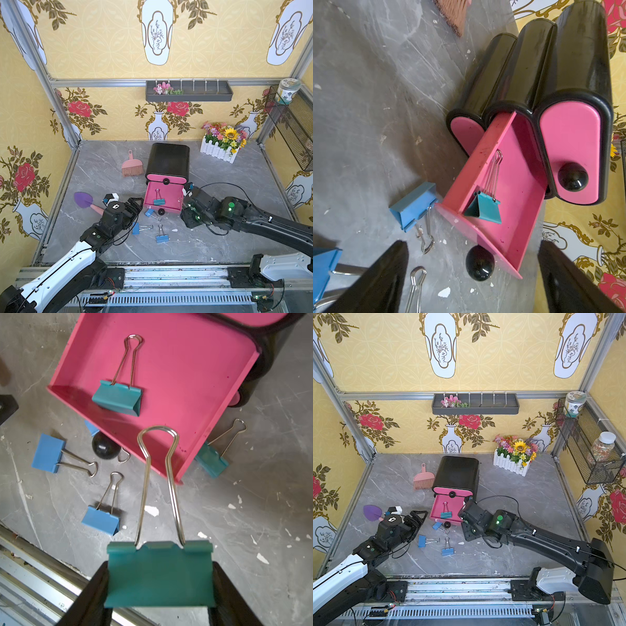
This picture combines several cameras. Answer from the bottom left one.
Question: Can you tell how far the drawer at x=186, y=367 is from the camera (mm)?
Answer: It's 188 mm away.

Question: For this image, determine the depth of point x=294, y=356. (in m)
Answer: 0.239 m, roughly.

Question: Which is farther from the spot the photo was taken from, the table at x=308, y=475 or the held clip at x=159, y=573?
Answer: The table is the more distant one.

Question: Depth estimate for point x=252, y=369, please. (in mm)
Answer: I'd say 161 mm.

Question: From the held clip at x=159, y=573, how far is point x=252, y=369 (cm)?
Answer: Just about 17.4 cm.

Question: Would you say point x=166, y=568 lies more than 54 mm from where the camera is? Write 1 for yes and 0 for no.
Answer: 1

